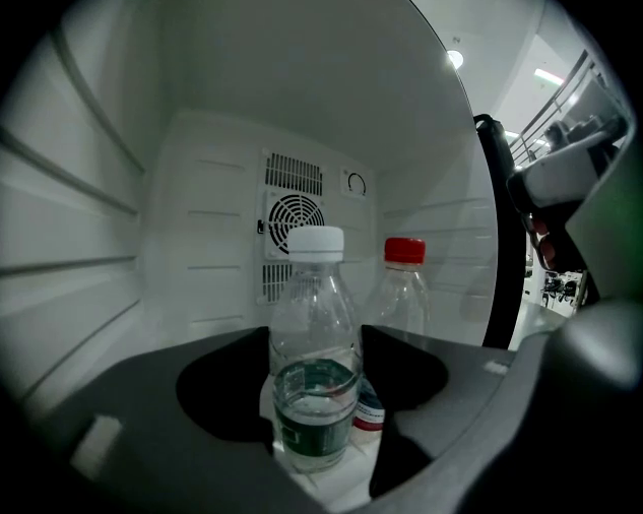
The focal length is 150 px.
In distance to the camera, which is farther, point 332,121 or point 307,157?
point 307,157

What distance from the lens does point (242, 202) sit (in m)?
0.157

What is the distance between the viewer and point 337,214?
0.791 ft

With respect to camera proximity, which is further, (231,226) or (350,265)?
(350,265)

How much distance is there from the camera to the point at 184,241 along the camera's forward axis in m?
0.123

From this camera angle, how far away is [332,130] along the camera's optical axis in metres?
0.180

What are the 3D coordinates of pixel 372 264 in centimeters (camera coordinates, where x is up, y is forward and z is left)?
(-1.5, 29.7, -10.1)

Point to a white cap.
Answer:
(316, 244)

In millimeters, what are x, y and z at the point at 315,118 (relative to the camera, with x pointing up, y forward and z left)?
(179, 156, 7)

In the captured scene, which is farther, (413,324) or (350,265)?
(350,265)

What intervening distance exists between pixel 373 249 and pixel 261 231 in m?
0.214

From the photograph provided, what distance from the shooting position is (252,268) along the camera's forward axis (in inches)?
6.70

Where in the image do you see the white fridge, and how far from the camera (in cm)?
(198, 180), 12.5 cm

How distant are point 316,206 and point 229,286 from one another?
0.153 m

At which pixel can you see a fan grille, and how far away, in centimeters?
(294, 220), 18.5 centimeters

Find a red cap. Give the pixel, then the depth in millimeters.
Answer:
(405, 251), 101 millimeters

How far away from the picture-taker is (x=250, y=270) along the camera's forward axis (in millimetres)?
169

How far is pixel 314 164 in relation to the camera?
0.694ft

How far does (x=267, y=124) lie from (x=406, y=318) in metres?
0.270

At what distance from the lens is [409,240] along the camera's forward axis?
10.2 centimetres

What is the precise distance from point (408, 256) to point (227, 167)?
0.203m
